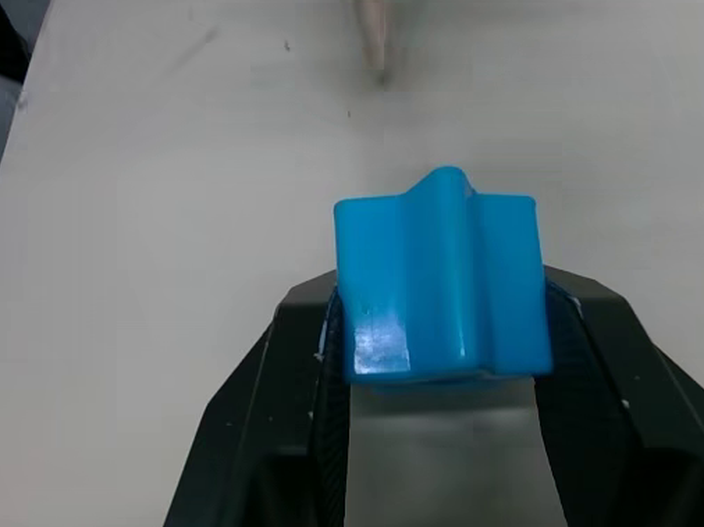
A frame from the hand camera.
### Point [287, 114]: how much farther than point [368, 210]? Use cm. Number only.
4.6

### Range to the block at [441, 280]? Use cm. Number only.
7.4

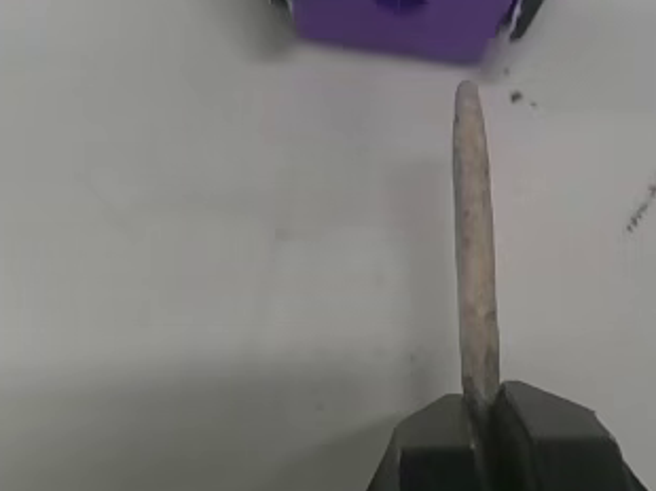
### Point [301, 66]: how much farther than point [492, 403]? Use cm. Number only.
3.7

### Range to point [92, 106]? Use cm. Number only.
12.8

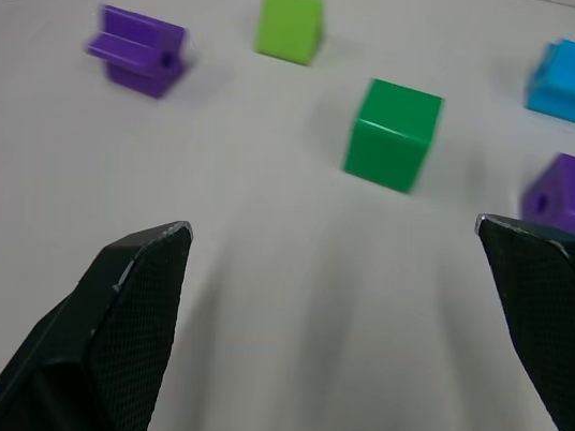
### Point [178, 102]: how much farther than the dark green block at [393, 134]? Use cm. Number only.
4.2

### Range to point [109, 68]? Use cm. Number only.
18.3

